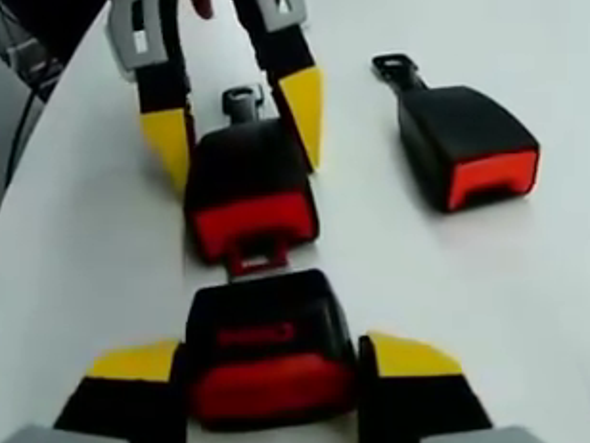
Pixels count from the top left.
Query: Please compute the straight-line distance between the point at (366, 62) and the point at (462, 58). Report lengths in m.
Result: It's about 0.074m.
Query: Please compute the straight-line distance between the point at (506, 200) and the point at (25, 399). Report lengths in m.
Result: It's about 0.221m.
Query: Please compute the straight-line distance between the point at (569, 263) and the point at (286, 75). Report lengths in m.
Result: It's about 0.151m.
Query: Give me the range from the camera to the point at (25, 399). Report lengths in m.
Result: Depth: 0.124m.
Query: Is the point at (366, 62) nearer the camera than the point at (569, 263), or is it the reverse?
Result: It's the point at (569, 263).
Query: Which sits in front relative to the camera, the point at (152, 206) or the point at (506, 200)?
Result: I'd say the point at (506, 200).
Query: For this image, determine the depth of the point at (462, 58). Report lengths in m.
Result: Looks like 0.266m.
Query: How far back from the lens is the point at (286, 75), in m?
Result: Around 0.178m.
